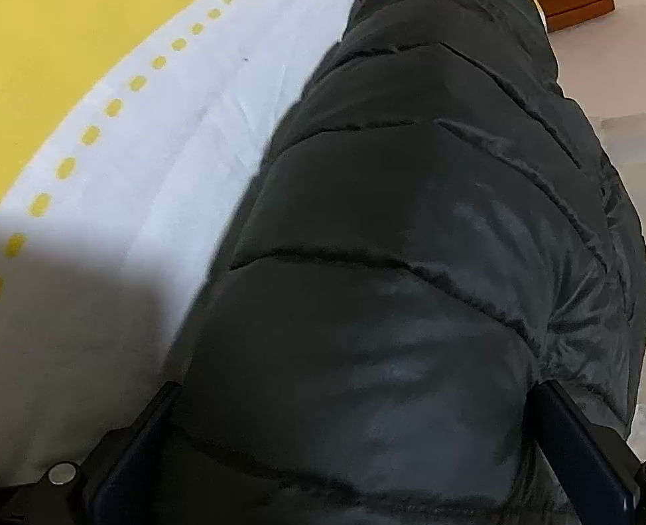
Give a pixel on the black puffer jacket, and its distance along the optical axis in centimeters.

(x=430, y=255), 8.9 centimeters

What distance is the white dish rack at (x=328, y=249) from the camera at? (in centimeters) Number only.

White dish rack not visible

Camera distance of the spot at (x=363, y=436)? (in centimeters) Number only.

7.4

